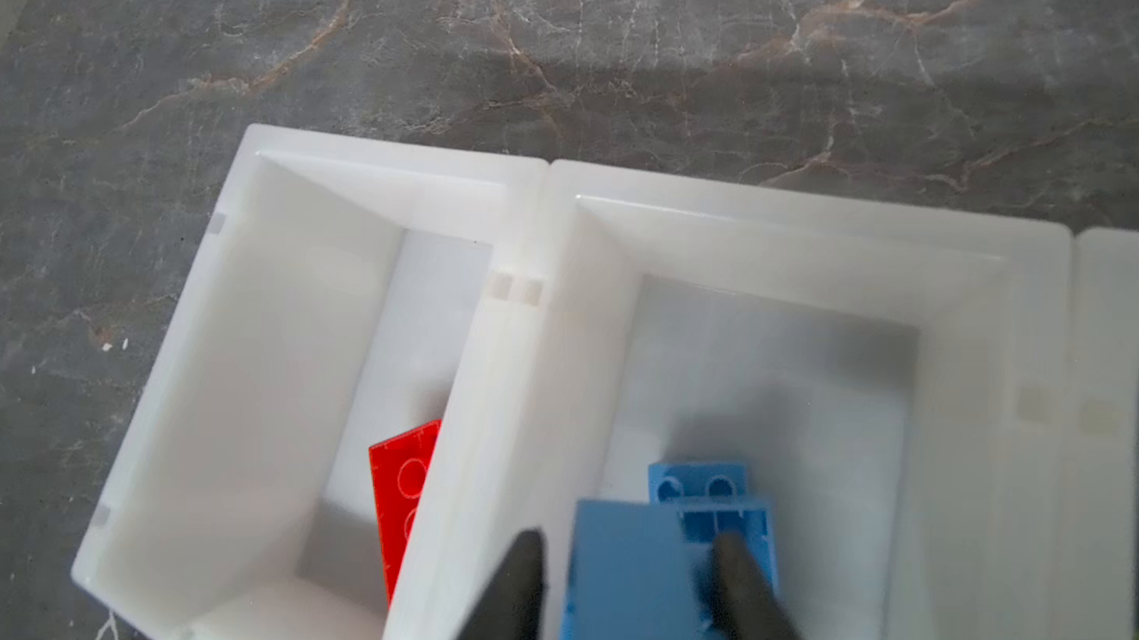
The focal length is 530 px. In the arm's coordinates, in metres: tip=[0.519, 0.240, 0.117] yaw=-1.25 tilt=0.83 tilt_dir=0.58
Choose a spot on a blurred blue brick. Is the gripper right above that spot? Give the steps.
Blurred blue brick: at (635, 590)
Where the gripper would land: (623, 555)
Offset right in the picture ≈ 0.007 m
Offset up in the picture ≈ -0.001 m
Picture right, in the arm's axes = (cos(yaw), sin(yaw)) = (cos(-1.25), sin(-1.25)) = (0.315, -0.949)
Picture up, in the arm's axes = (-sin(yaw), cos(yaw)) = (0.949, 0.315)
Move = offset right × picture right + offset up × picture up = 0.007 × (0.315, -0.949) + (-0.001) × (0.949, 0.315) = (0.001, -0.007) m
Goal = tip + move = (0.519, 0.240) + (0.001, -0.007) = (0.520, 0.233) m
Distance to move = √(0.001² + (-0.007)²) = 0.007 m
Lined up (within 0.02 m)? 0.007 < 0.02, so yes
